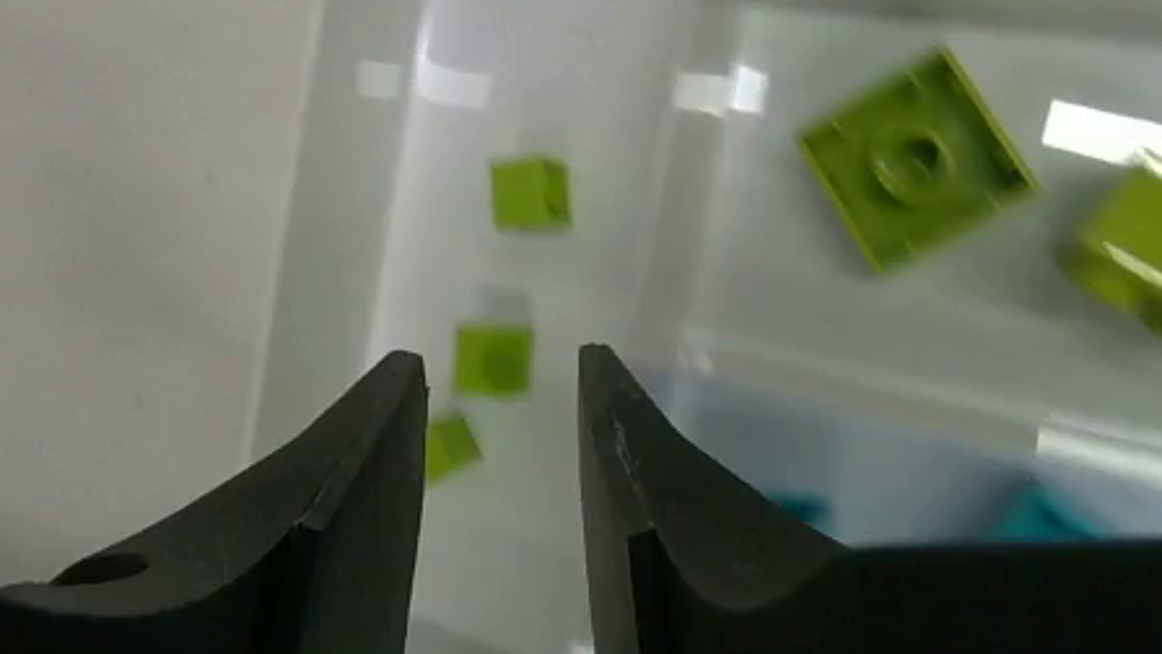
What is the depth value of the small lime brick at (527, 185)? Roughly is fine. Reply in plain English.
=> The z-distance from the camera to the small lime brick at (527, 185) is 9 inches.
